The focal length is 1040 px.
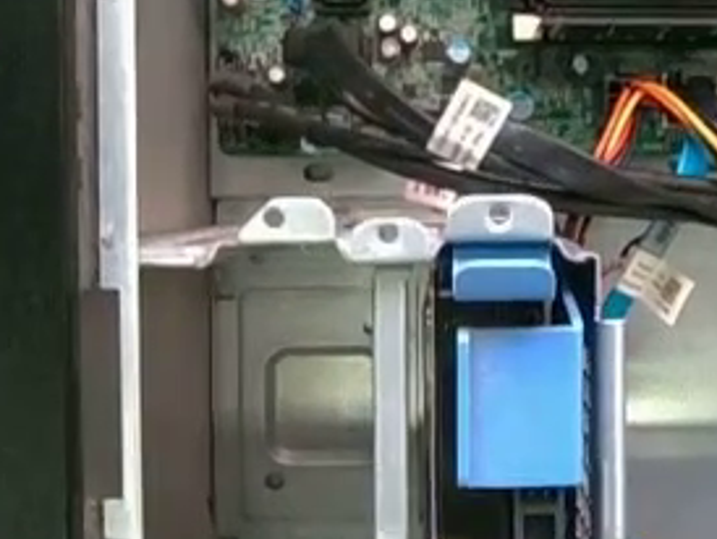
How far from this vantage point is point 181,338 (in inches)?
11.62

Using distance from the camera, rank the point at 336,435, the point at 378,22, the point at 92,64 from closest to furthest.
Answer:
the point at 92,64
the point at 378,22
the point at 336,435

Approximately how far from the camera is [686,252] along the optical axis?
1.049 feet

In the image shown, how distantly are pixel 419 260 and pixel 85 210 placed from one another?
0.05 metres

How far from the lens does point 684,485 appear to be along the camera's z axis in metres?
0.33

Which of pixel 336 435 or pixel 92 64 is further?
pixel 336 435

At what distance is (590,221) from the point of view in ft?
0.90

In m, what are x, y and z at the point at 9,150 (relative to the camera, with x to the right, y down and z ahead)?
(-0.049, -0.017, 0.155)

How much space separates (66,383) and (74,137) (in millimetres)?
36

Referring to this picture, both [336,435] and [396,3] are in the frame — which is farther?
[336,435]

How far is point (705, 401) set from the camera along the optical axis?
32.4 centimetres

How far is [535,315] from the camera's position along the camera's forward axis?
0.562 ft

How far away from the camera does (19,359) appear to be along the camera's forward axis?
158mm

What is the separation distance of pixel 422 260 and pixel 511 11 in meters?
0.15

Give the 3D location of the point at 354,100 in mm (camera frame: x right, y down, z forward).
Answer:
(-1, -41, 254)

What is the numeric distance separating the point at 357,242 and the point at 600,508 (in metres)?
0.06

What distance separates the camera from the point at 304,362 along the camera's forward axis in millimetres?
330

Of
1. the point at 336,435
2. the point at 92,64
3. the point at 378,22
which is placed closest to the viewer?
the point at 92,64

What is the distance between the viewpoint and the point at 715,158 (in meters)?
0.26

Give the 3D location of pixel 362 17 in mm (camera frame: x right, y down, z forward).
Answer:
(1, -74, 302)

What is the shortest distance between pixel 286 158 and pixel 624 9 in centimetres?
11.0

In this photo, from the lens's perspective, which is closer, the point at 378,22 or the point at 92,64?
the point at 92,64
